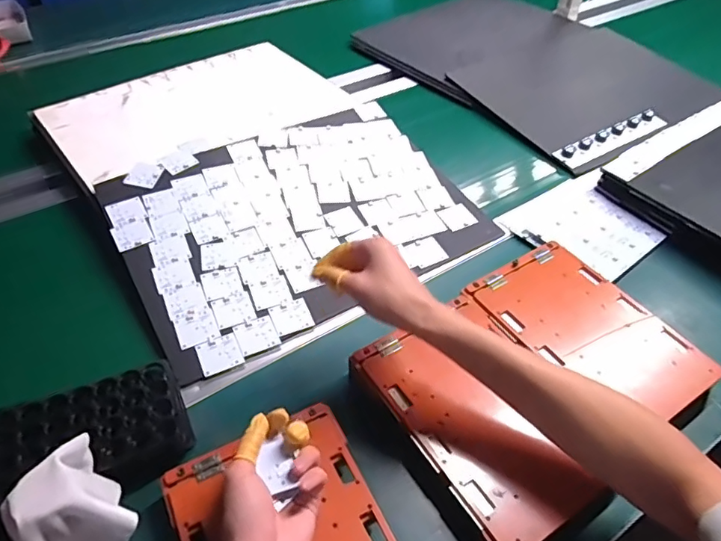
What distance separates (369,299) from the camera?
19.05 inches

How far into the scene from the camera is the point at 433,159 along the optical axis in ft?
3.53

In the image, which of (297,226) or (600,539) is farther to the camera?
(297,226)

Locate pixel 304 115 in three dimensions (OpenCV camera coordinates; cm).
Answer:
(-9.7, -27.0, 90.3)

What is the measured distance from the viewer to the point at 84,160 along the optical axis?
31.42 inches

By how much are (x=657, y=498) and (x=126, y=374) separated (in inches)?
19.66

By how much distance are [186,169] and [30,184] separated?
300 millimetres

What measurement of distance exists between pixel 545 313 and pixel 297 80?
0.64 m

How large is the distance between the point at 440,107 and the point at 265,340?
2.052 feet

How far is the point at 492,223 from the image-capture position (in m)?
0.76

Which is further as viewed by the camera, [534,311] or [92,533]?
[534,311]

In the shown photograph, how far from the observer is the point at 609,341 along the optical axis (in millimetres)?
587

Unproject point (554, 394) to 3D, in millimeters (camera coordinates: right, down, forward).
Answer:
(163, 104, 436)

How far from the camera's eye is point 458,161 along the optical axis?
41.28 inches

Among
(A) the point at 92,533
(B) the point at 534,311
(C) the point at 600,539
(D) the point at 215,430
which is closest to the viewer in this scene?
(A) the point at 92,533

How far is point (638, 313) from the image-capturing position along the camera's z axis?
1.999 feet

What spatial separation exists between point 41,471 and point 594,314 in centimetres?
57.3

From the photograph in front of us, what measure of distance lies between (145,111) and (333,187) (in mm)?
367

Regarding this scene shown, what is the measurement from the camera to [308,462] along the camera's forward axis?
0.43 metres

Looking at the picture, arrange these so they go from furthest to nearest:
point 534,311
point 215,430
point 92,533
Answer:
point 534,311 → point 215,430 → point 92,533

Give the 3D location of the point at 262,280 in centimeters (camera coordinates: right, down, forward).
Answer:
(-12.8, 1.3, 67.4)

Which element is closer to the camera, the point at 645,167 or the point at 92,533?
the point at 92,533

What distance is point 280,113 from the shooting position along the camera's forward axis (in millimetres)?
908
